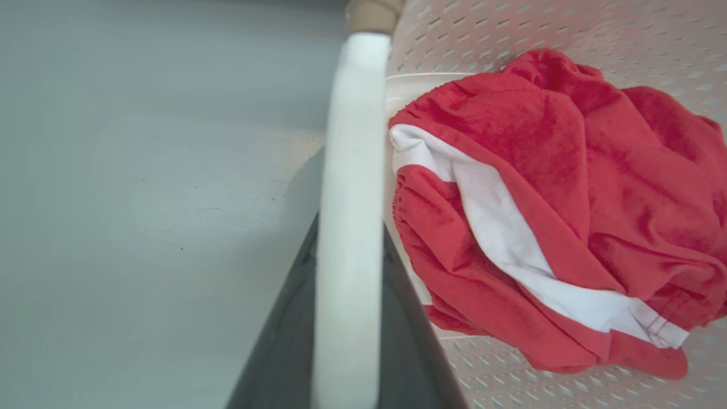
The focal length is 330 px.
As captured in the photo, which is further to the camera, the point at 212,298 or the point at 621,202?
the point at 212,298

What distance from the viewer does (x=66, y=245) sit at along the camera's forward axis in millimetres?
206

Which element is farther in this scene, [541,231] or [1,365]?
[1,365]

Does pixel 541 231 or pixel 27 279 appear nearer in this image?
pixel 541 231

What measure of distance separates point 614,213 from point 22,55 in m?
0.360

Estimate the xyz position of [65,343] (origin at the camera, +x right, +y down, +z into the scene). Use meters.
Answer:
(-0.203, 0.095, 0.212)

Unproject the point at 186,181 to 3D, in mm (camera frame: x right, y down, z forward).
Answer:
(-123, -15, 222)

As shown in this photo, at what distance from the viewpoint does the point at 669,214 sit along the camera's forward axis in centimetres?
16.1

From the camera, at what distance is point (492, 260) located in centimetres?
16.6

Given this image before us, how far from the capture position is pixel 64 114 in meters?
0.198

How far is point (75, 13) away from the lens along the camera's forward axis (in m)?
0.192

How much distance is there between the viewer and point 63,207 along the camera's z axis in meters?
0.203

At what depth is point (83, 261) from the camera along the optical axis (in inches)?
8.26

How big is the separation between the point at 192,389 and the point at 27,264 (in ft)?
0.461

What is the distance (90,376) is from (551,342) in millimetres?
289

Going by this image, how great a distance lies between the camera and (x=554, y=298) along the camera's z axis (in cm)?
16.5

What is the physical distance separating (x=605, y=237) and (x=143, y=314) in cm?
28.2

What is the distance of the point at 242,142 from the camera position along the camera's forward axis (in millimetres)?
228

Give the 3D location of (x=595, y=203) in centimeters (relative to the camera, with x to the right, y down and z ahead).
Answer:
(11.3, -0.1, 16.6)

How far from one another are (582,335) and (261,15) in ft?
0.899

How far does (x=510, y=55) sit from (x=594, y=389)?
0.683 ft
